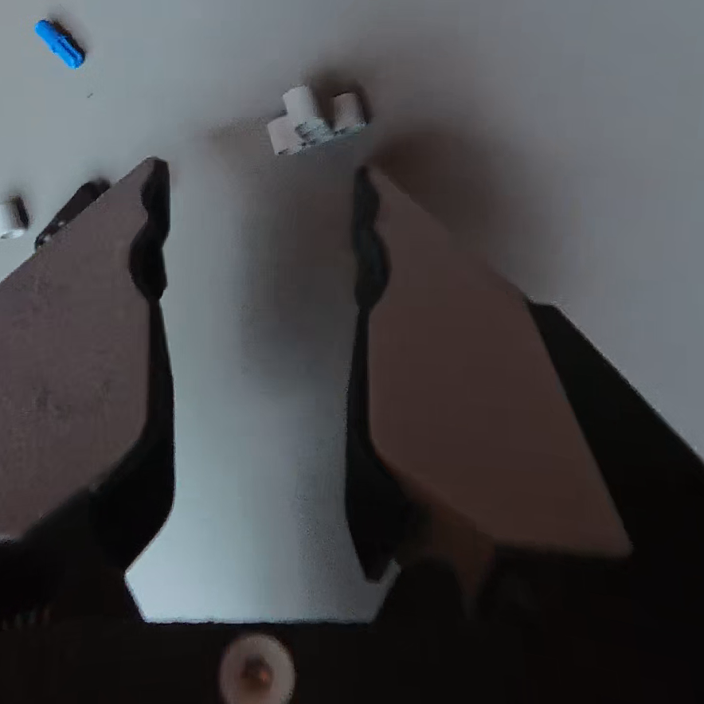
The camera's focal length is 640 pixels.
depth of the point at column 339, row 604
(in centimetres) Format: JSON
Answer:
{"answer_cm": 16.6}
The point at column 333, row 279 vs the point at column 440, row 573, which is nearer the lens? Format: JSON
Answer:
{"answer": "point at column 440, row 573"}
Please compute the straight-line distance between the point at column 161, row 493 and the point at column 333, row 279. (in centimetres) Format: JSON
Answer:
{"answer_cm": 8.8}
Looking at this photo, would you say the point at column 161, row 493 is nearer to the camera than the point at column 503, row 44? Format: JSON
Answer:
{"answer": true}
